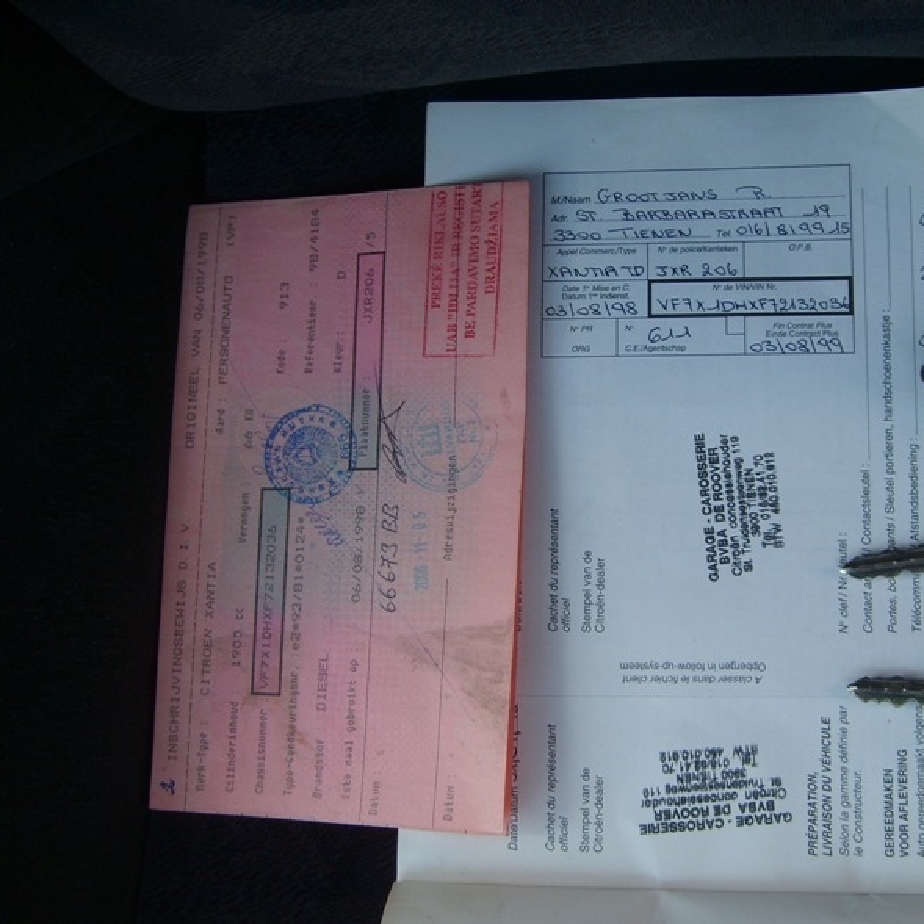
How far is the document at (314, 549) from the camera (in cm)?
33.0
